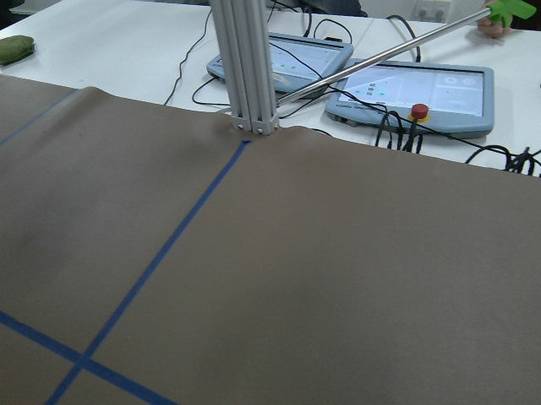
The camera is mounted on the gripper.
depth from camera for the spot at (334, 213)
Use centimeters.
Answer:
I'd estimate 46.9 cm.
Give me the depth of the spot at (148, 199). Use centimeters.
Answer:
Depth: 51.7 cm.
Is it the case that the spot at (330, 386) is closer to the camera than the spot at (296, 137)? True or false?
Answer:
true
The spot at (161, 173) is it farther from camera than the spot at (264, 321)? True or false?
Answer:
true
